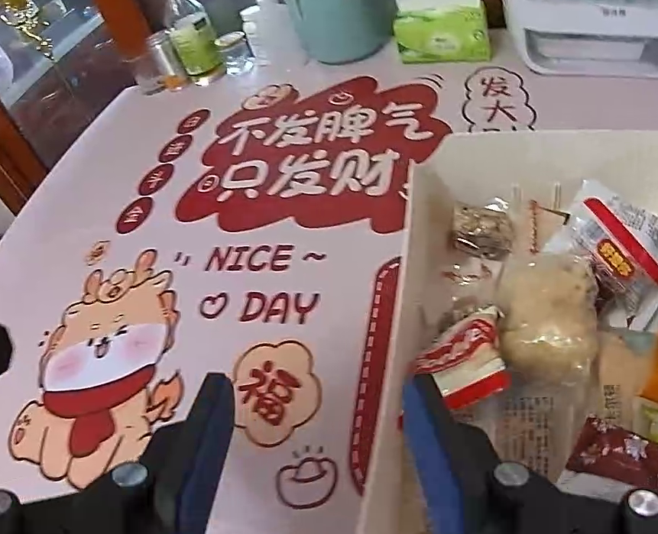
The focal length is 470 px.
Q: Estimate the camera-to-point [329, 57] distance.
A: 666 millimeters
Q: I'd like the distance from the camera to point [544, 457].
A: 229 millimeters
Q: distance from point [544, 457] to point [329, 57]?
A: 623 millimeters
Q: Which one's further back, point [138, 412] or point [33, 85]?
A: point [33, 85]
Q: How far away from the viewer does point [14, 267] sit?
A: 572 millimeters
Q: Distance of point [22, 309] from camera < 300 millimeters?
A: no
